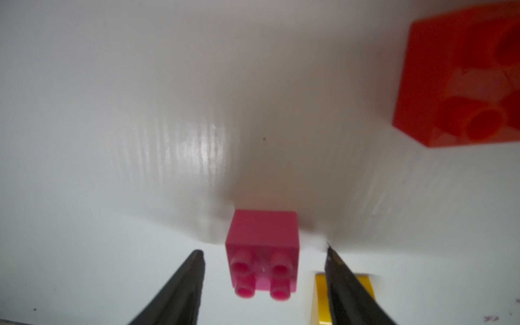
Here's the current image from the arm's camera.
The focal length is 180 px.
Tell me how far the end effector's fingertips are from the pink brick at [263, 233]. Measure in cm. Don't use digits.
Two centimetres

